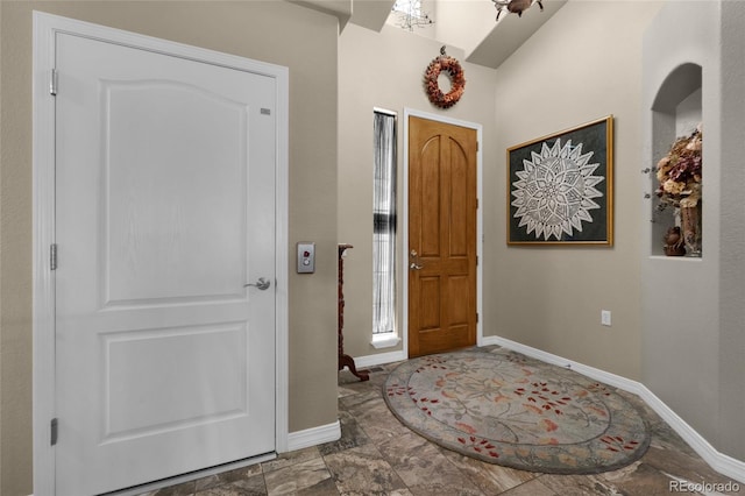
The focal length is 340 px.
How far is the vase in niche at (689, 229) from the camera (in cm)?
216.0
